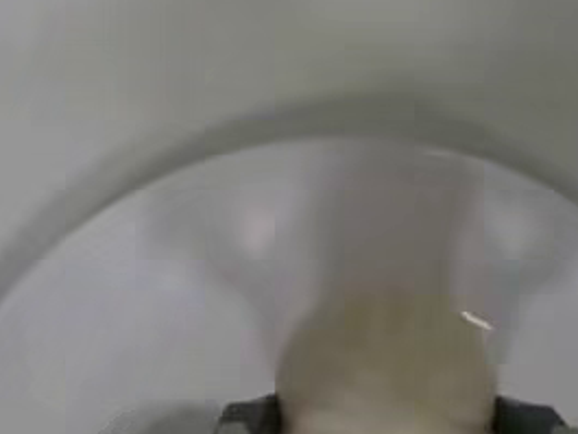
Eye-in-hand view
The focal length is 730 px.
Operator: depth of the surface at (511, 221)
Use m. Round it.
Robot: 0.27 m
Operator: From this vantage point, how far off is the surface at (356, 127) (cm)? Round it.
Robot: 29 cm
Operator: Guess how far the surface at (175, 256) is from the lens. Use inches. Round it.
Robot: 10 in
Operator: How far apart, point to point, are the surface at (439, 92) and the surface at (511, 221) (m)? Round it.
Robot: 0.06 m
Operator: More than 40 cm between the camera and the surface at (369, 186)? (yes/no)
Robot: no
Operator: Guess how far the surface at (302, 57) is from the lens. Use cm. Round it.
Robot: 29 cm
